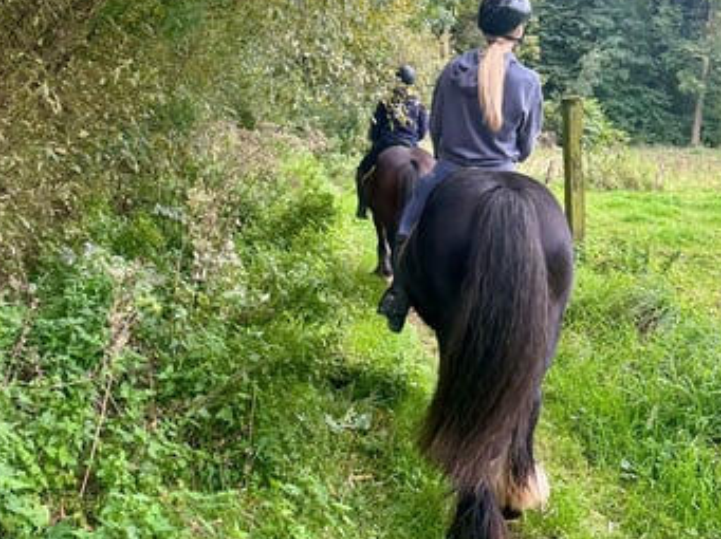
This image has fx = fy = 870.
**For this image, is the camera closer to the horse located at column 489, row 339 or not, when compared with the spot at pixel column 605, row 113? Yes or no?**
Yes.

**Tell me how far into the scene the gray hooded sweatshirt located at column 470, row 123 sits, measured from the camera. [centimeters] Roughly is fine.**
It's roughly 330 centimeters from the lens.

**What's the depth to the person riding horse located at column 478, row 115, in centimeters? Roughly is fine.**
It's roughly 328 centimeters from the lens.

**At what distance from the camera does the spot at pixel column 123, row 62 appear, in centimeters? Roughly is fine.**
364 centimeters from the camera.

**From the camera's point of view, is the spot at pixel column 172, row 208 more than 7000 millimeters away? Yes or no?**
No.

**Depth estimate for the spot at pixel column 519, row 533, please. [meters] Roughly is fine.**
Maybe 3.14 meters.

